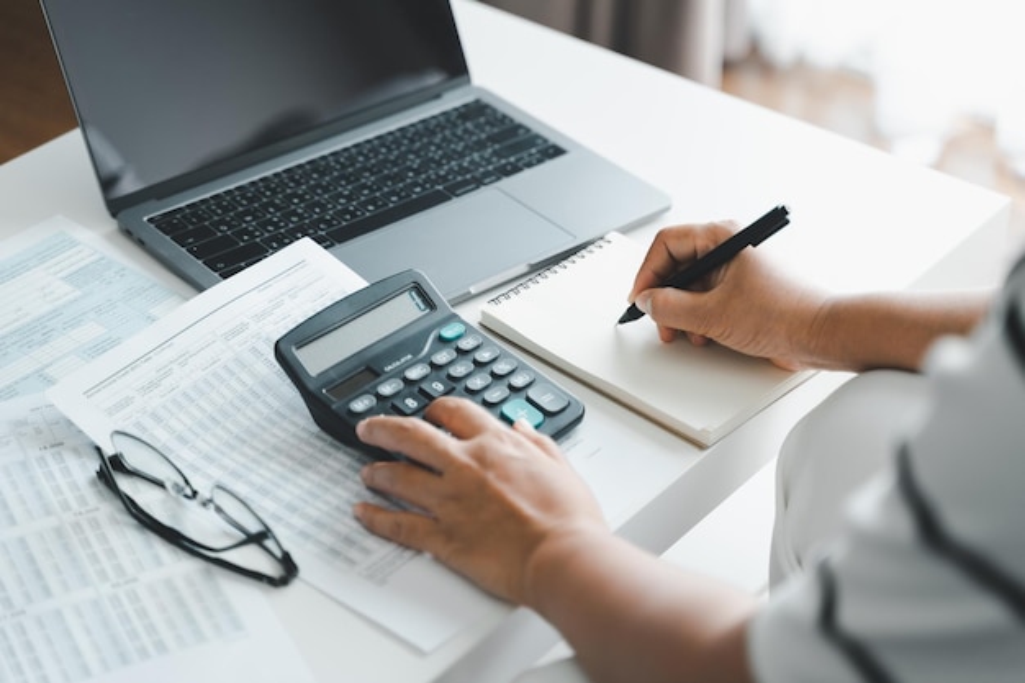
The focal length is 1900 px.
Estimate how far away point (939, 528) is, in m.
0.761
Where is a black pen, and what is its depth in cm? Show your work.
Position in the image: (721, 254)
Edges: (618, 323), (788, 210)
Size in the image = sqrt((788 - 618)^2 + (323 - 210)^2) = 204 px
Real size: about 11.9 cm
Distance from the camera = focal length * real size / size in the image = 1900 * 11.9 / 204 = 110.8 cm
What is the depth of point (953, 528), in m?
0.759
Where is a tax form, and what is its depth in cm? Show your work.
Position in the image: (269, 439)
Edges: (164, 318), (446, 639)
Size in the image = sqrt((446 - 164)^2 + (639 - 318)^2) = 427 px
Real size: about 23.7 cm
Distance from the camera = focal length * real size / size in the image = 1900 * 23.7 / 427 = 105.5 cm
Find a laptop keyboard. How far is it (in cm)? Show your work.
Position in the image: (356, 185)
Edges: (176, 241), (542, 136)
Size in the image = sqrt((542 - 176)^2 + (241 - 136)^2) = 381 px
Real size: about 25.3 cm
Distance from the camera = focal length * real size / size in the image = 1900 * 25.3 / 381 = 126.2 cm
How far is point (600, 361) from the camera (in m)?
1.097
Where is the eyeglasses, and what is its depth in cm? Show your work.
Position in the image: (182, 506)
Edges: (97, 449), (292, 578)
Size in the image = sqrt((292 - 97)^2 + (578 - 449)^2) = 234 px
Real size: about 12.3 cm
Distance from the camera = focal length * real size / size in the image = 1900 * 12.3 / 234 = 99.9 cm
